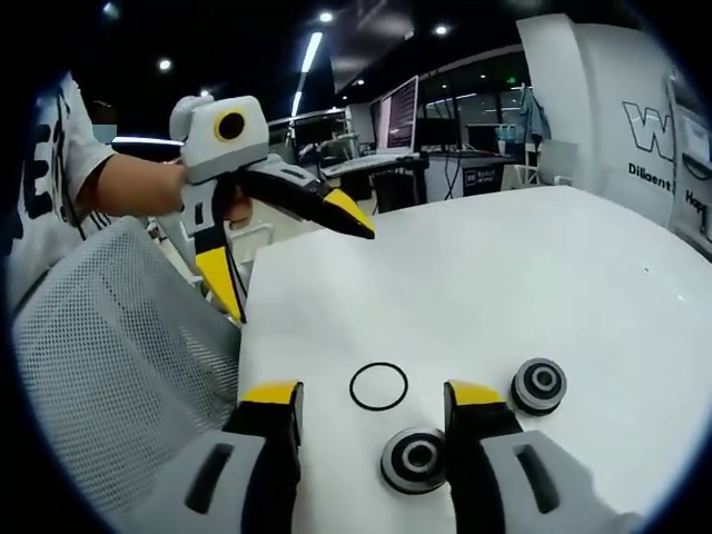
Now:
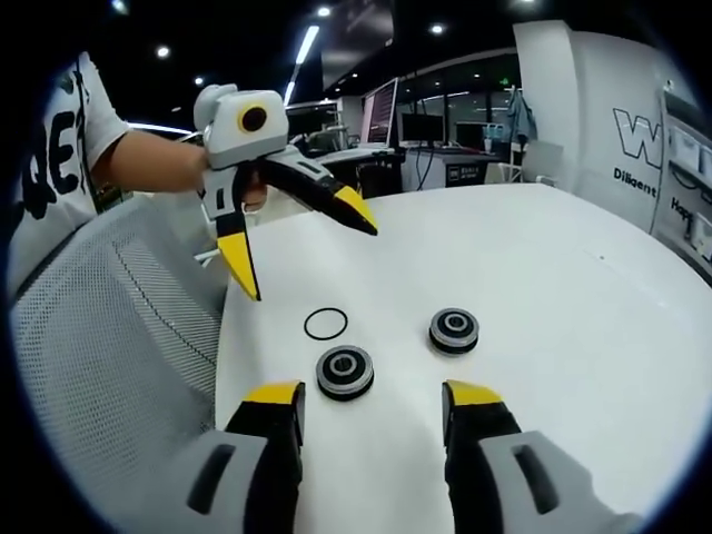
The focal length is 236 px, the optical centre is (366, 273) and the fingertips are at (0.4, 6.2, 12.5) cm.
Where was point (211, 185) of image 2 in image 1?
[190, 200]
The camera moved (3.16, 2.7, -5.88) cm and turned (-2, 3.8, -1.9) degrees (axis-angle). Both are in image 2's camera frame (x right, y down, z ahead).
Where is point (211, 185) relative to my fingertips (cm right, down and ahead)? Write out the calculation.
Match in image 1: (190, 200)
Lens distortion: too large to triangulate
Depth by eye ≈ 15.7 cm
Right of the camera ≈ -13.0 cm
Down from the camera ≈ -7.4 cm
From the fingertips = (right, down, depth) − fingertips = (-13.0, -7.4, 15.7) − (0.4, 6.2, 12.5) = (-13.4, -13.6, 3.2) cm
Between the fingers? no
